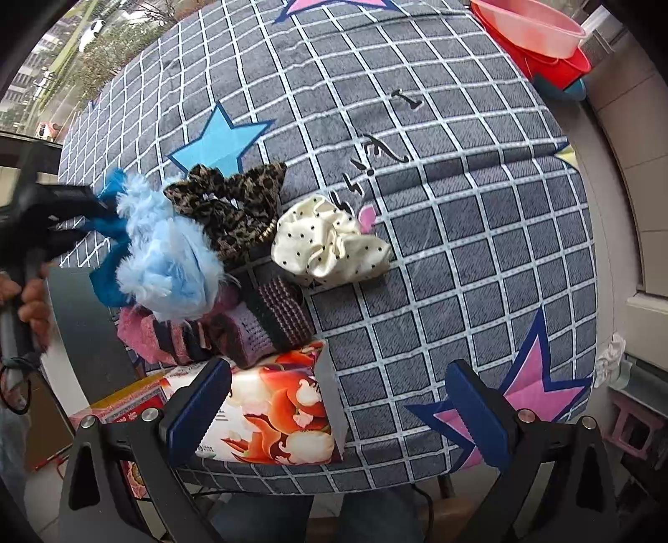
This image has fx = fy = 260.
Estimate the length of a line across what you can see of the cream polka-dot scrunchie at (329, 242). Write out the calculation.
Actual span: about 8.3 cm
Edge pixels: (276, 231), (390, 258)
Apparent span = sqrt((390 - 276)^2 + (258 - 231)^2) = 117 px
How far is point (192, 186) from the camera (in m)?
0.155
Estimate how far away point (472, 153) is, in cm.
18.3
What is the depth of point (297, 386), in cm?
16.0
